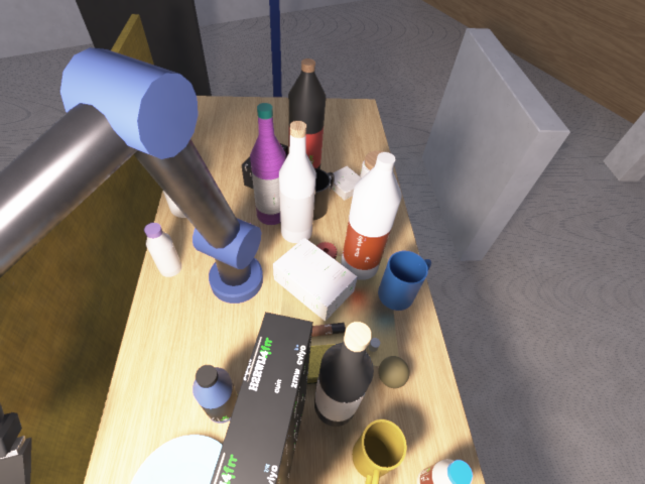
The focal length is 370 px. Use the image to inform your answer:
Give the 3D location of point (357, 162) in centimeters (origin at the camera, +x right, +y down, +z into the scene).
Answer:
(10.2, -23.2, 108.9)

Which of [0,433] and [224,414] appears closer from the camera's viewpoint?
[0,433]

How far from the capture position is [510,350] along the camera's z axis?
1586 mm

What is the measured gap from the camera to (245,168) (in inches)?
37.33

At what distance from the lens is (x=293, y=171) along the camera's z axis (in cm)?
73.2

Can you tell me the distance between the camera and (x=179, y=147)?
0.406 meters

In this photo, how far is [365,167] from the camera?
0.880 m

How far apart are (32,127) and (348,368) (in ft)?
8.880

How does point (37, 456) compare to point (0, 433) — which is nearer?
point (0, 433)

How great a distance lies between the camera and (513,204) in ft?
5.070

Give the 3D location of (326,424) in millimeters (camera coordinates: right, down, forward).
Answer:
(6, 318, 650)

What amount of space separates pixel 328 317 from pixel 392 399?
0.198 m

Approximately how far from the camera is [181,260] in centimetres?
84.1

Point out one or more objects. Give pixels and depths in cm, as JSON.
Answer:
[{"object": "battery", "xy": [329, 329], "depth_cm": 73.9}, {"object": "ball", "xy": [394, 372], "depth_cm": 65.9}, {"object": "bottle", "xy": [215, 392], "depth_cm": 54.3}]

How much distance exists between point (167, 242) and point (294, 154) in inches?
12.17

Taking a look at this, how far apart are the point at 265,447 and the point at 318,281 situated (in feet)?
1.415

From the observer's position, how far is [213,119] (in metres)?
1.173

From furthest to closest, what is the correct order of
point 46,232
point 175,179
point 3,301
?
point 3,301, point 175,179, point 46,232
